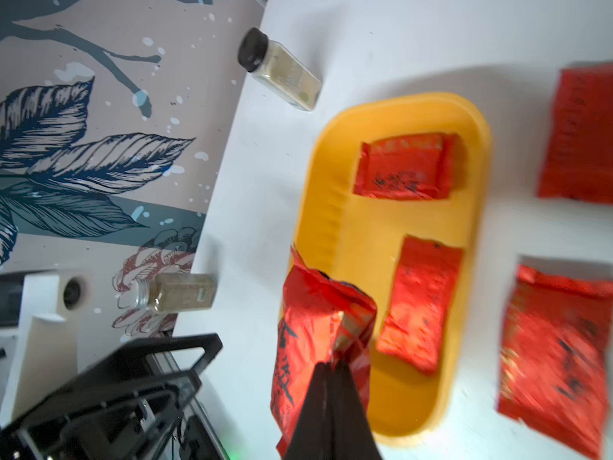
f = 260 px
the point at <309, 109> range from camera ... 0.361 m
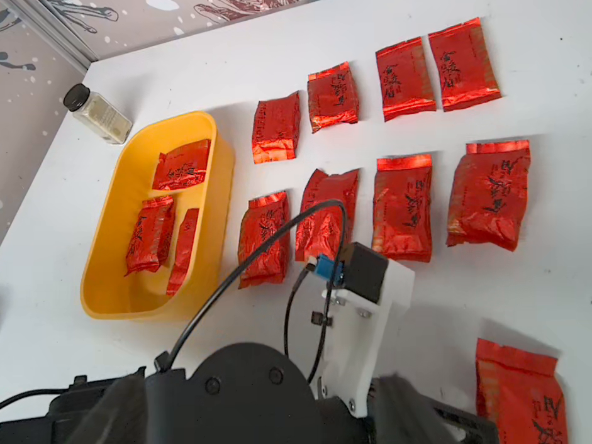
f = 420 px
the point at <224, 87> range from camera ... 0.625 m
